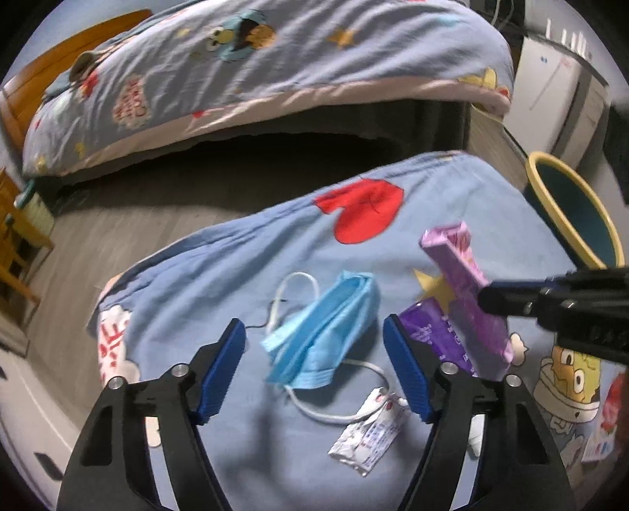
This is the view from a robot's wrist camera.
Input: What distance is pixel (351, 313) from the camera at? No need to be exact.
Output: I'd say 13 cm.
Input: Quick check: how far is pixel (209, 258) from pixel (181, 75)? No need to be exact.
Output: Just about 46 cm.
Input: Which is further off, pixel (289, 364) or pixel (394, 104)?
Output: The more distant is pixel (394, 104).
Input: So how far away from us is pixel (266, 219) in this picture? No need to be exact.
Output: 21 cm, roughly.
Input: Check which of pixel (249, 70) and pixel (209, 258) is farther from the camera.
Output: Pixel (249, 70) is further away.
